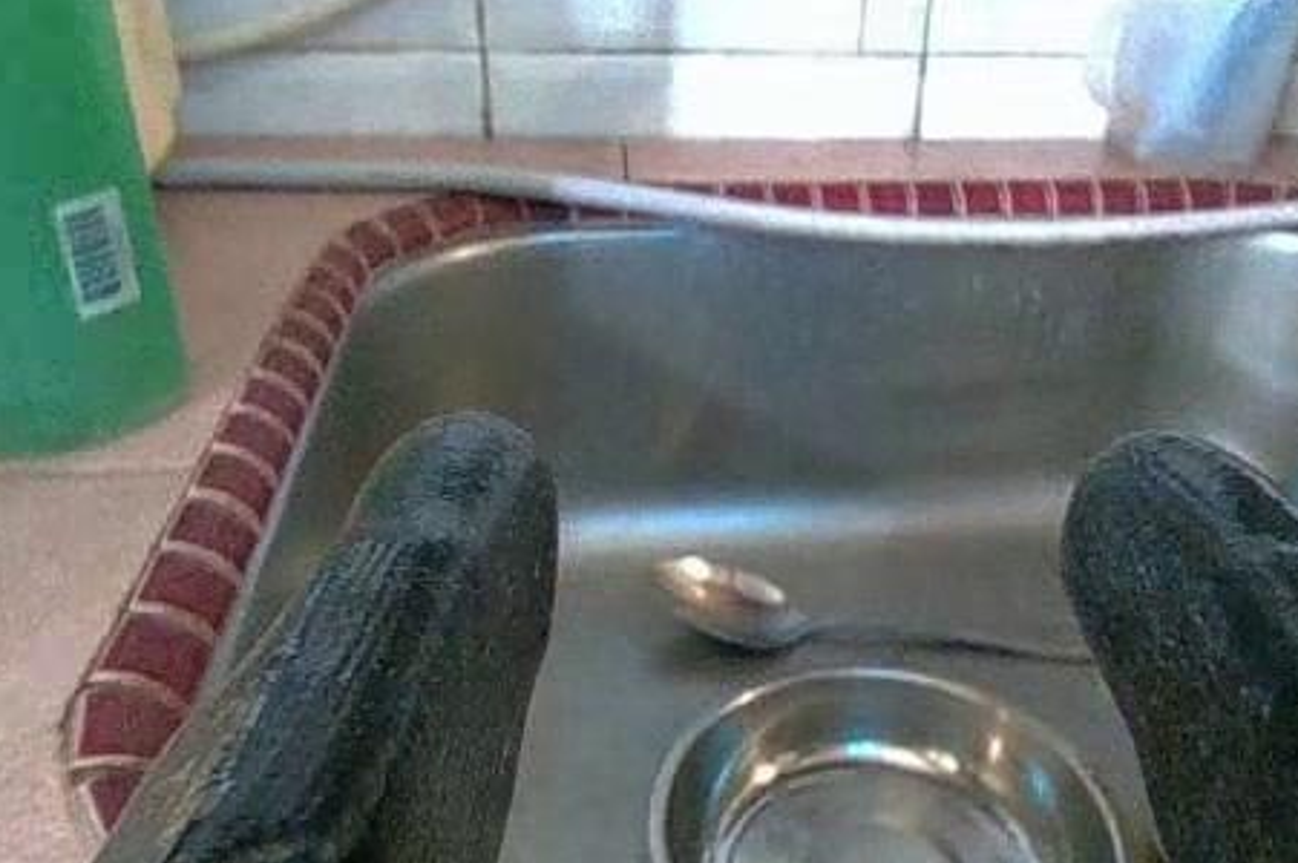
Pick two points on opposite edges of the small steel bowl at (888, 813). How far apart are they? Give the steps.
Actual size ≈ 14.9 cm
Edges: (650, 832), (1106, 797)
Size in the image = √((1106 - 650)² + (832 - 797)²) = 457 px
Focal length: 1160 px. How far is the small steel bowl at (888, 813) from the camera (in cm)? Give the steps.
Distance = focal length × actual size / size in the image = 1160 × 14.9 / 457 = 37.8 cm
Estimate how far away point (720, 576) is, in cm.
47.2
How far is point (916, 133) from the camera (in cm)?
52.6
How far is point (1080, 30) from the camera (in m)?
0.52
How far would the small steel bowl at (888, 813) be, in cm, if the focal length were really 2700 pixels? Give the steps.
Distance = focal length × actual size / size in the image = 2700 × 14.9 / 457 = 88.0 cm
